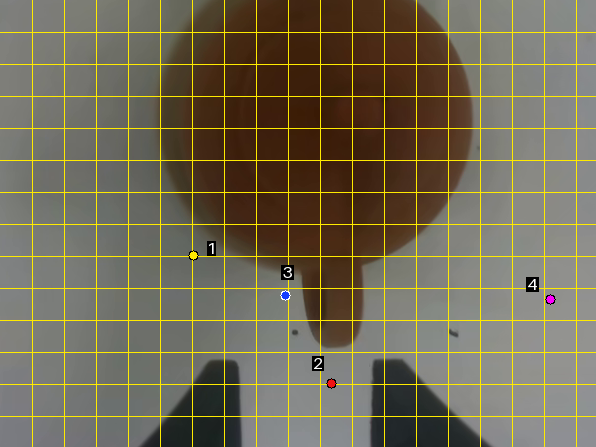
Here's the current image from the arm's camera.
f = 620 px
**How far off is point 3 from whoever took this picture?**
23.5 centimetres.

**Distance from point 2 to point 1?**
7.2 centimetres.

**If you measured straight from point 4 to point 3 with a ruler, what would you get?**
10.6 centimetres.

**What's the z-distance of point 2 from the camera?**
23.9 centimetres.

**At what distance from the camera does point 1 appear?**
23.0 centimetres.

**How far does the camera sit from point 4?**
24.9 centimetres.

